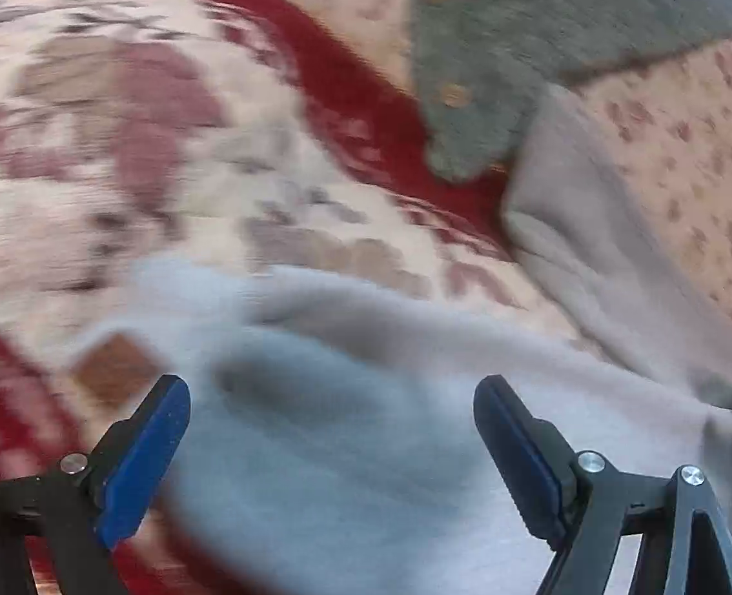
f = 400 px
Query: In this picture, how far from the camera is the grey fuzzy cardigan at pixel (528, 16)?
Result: Somewhere near 12.5 inches.
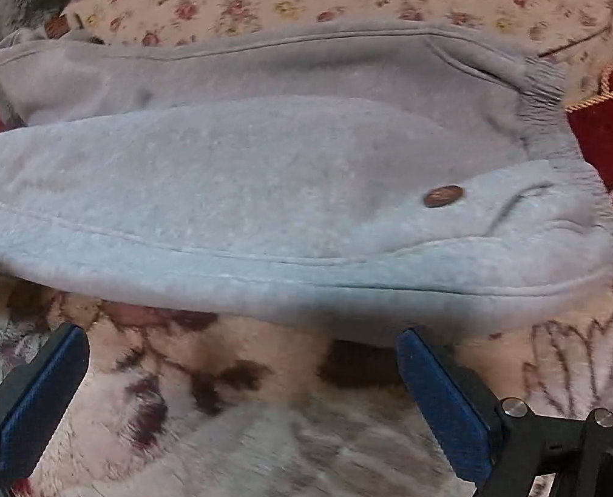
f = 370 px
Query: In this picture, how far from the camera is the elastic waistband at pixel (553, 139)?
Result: Somewhere near 11.6 inches.
